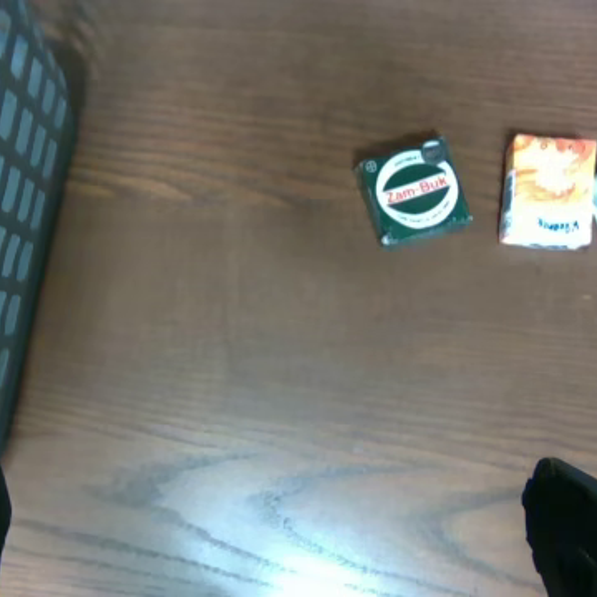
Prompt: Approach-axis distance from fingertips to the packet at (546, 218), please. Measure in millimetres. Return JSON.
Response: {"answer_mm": 279}

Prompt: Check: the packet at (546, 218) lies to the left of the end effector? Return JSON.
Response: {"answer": false}

